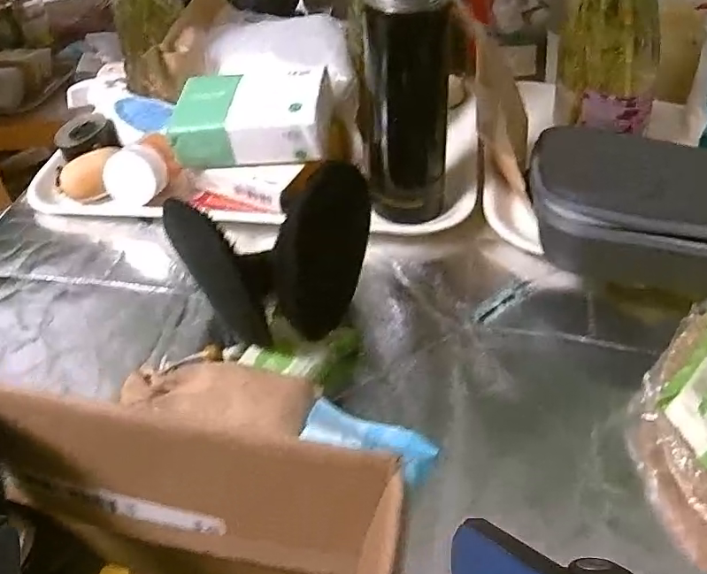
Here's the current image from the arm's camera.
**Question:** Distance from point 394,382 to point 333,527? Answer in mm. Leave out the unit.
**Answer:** 218

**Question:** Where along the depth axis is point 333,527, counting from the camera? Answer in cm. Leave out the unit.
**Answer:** 23.3

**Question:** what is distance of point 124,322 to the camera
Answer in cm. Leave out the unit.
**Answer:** 49.4

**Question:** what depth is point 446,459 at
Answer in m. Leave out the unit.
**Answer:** 0.401

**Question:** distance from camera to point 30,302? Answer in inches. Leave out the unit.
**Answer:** 20.3

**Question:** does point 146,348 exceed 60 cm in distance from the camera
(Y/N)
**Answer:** N

